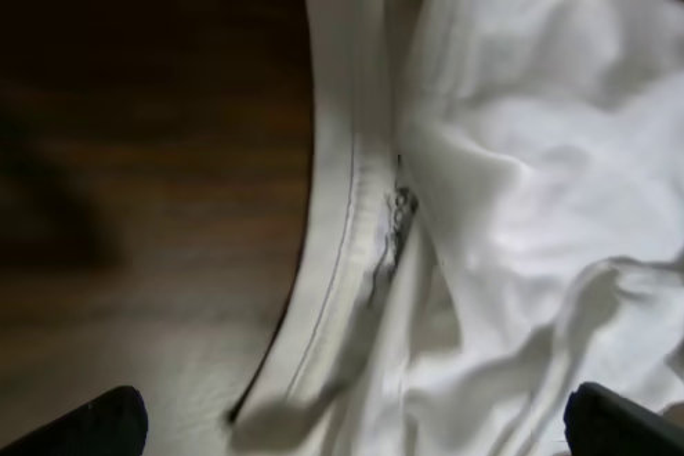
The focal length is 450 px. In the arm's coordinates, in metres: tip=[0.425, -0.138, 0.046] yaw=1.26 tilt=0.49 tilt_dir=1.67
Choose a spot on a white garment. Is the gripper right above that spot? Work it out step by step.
White garment: at (594, 138)
Where the gripper would land: (278, 314)
Error right in the picture ≈ 0.095 m
Error up in the picture ≈ 0.055 m
Picture right, in the arm's axes = (cos(yaw), sin(yaw)) = (cos(1.26), sin(1.26)) = (0.306, 0.952)
Picture up, in the arm's axes = (-sin(yaw), cos(yaw)) = (-0.952, 0.306)
Move = error right × picture right + error up × picture up = 0.095 × (0.306, 0.952) + 0.055 × (-0.952, 0.306) = (-0.023, 0.107) m
Goal = tip + move = (0.425, -0.138) + (-0.023, 0.107) = (0.402, -0.031) m
Length of the move = √((-0.023)² + 0.107²) = 0.109 m
Lined up (within 0.02 m)? 0.109 ≥ 0.02, so no
